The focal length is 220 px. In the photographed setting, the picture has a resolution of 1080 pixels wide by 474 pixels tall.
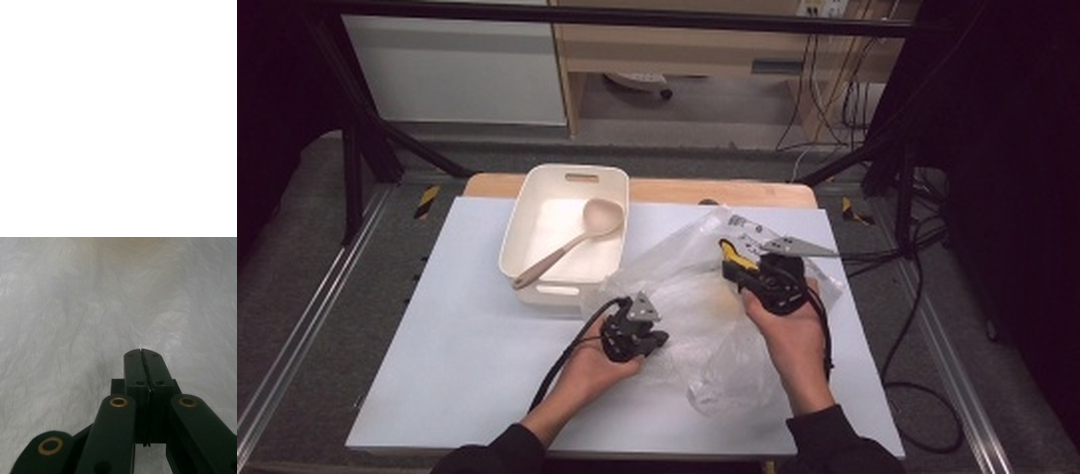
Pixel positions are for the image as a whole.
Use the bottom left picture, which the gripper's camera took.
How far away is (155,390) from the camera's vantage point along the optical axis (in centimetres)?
7.8

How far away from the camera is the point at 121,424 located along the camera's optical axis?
6.2cm

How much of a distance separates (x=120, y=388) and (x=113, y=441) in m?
0.04

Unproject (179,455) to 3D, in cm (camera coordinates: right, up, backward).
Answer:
(2.0, -3.2, -6.8)

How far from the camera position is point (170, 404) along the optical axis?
0.07m

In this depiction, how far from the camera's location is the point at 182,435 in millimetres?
63

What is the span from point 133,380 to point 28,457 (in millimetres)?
45

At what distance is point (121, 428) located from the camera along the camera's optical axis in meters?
0.06

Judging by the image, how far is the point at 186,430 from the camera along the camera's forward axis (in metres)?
0.06

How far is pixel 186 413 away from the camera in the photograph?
0.220 ft

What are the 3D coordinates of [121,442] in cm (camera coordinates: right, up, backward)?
(0.1, -2.3, -5.5)

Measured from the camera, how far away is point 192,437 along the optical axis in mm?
57
